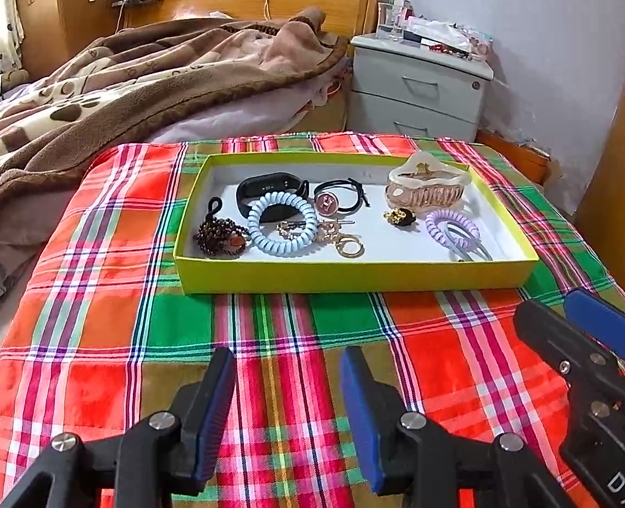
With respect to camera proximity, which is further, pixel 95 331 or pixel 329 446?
pixel 95 331

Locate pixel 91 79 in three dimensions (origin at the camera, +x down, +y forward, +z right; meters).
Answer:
(-0.540, 0.757, -0.649)

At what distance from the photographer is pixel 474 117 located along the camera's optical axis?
813 millimetres

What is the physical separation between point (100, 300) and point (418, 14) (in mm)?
1415

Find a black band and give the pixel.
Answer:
(268, 185)

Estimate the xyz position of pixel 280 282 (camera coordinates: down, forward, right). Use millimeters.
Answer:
(19, 221, -21)

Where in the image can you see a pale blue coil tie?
(283, 222)

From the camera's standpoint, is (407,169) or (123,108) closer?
(407,169)

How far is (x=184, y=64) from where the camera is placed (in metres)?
0.90

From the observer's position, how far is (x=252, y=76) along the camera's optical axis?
2.078 ft

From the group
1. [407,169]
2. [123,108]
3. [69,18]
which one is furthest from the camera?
[69,18]

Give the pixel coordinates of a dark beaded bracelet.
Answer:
[221, 239]

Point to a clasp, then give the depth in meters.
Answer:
(343,240), 0.271 meters

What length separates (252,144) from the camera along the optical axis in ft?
1.29

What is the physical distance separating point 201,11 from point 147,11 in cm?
40.9

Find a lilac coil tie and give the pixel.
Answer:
(451, 227)

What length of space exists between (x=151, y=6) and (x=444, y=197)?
1.92m

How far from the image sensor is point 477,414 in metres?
0.17

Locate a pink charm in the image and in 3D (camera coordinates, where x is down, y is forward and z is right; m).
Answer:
[326,204], at (-0.042, 0.289, 0.012)

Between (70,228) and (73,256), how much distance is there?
0.04 metres

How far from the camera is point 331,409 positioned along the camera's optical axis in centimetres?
17.3

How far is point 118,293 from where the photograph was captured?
216 mm

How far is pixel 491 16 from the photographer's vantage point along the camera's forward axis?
92.4 centimetres
